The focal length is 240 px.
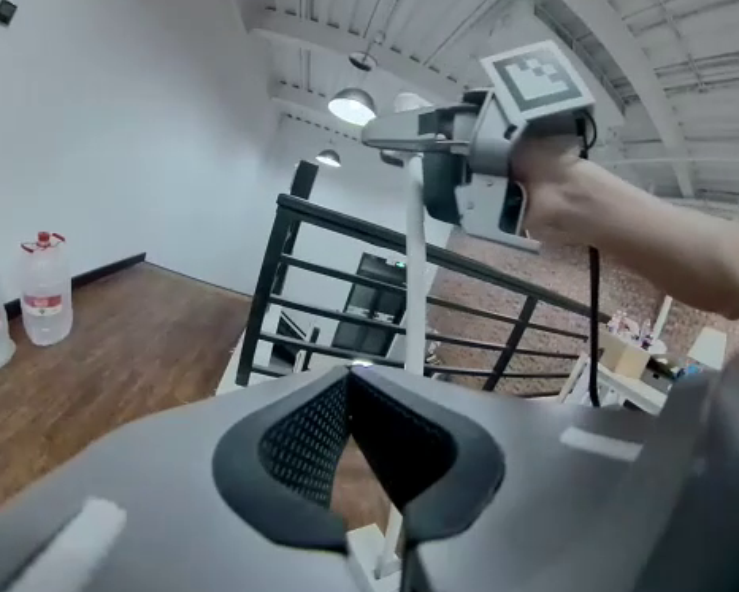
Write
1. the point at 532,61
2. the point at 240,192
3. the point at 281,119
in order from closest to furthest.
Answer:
1. the point at 532,61
2. the point at 240,192
3. the point at 281,119

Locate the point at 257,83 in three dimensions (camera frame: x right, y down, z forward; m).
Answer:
(-1.559, -2.990, 2.350)

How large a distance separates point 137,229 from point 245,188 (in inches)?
118.74

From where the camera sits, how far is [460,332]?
5780 mm

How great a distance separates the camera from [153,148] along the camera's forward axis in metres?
1.219

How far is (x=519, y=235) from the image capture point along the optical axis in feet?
0.540

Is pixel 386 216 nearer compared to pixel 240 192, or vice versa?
pixel 240 192

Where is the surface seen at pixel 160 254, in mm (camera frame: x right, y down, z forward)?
(-2223, -357, 1995)

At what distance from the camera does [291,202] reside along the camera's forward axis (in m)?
0.802

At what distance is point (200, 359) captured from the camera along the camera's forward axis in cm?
116.0

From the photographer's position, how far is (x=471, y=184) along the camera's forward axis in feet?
0.545

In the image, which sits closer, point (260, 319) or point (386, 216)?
point (260, 319)

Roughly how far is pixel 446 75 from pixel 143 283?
3.794 metres

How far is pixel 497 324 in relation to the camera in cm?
486.3

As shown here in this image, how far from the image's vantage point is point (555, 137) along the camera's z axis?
131 millimetres

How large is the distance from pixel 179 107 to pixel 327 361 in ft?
18.477

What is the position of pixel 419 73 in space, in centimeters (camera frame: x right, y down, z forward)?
(64.5, -245.7, 199.6)

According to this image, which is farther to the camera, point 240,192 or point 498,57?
point 240,192

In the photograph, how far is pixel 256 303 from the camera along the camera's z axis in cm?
90.0

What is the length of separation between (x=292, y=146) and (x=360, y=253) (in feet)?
10.661

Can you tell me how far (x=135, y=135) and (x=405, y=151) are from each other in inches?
81.10

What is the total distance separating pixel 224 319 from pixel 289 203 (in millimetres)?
1263

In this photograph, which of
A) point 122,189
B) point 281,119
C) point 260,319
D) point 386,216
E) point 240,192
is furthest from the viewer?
point 386,216
